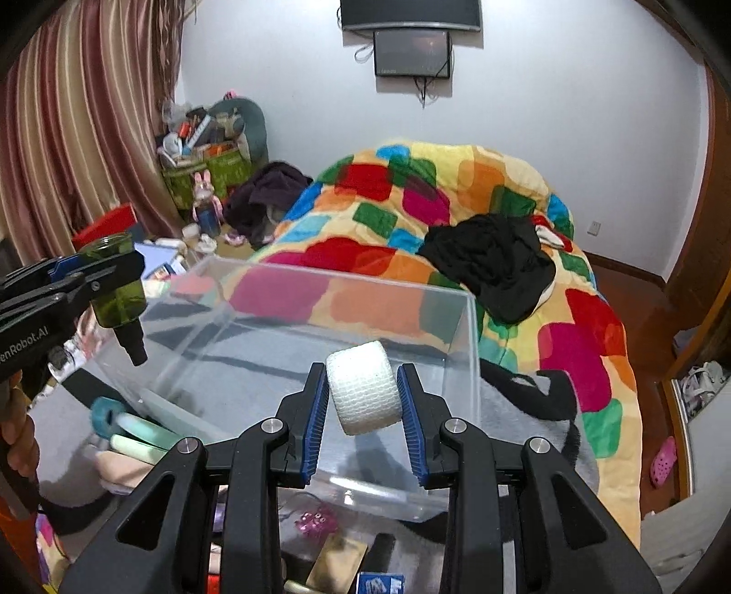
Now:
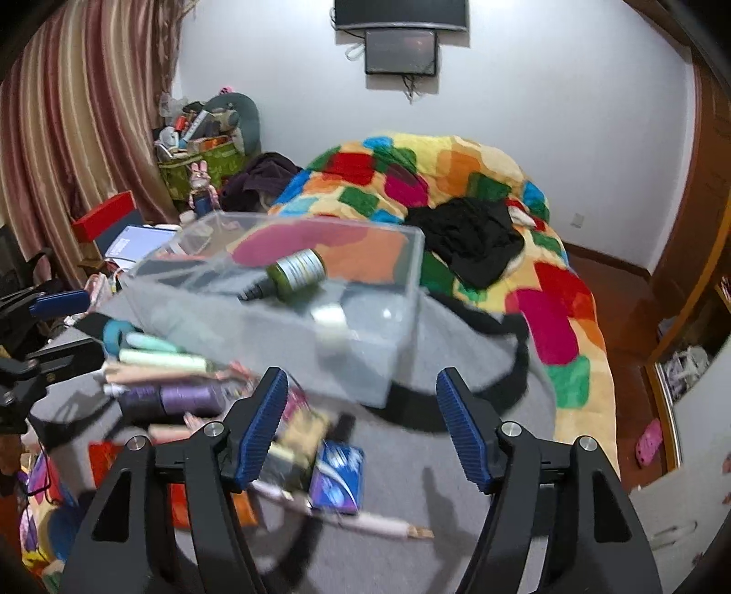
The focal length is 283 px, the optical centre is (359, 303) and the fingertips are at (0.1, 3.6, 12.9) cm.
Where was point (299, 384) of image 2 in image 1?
[326, 498]
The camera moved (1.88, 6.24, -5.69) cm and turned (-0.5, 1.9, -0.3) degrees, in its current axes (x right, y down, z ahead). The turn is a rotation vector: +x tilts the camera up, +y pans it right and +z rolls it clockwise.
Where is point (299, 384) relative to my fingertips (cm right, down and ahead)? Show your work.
In image 1: (326, 498)
Lens distortion: too large to triangulate
Depth by eye: about 20.2 cm
Right of the camera: about -4.4 cm
Down from the camera: about 6.0 cm
Offset = (right, down, depth) - fingertips = (-4.4, 6.0, 20.2) - (0.1, 3.6, 12.9) = (-4.5, 2.4, 7.3) cm
Is that point where the fingertips would close? no
